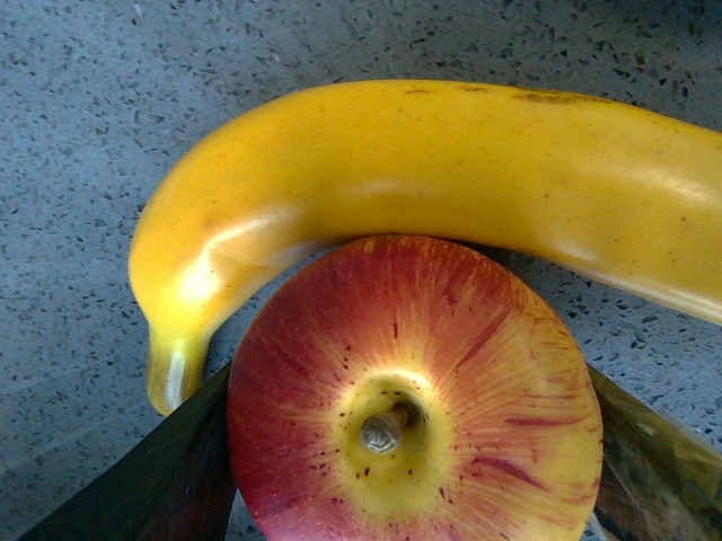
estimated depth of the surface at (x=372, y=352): 6.9 cm.
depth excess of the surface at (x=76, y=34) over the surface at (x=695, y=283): 6.6 cm.
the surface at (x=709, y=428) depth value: 11.5 cm.
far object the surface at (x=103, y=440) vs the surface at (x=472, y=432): The surface at (x=103, y=440).
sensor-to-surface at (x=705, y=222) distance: 8.0 cm.
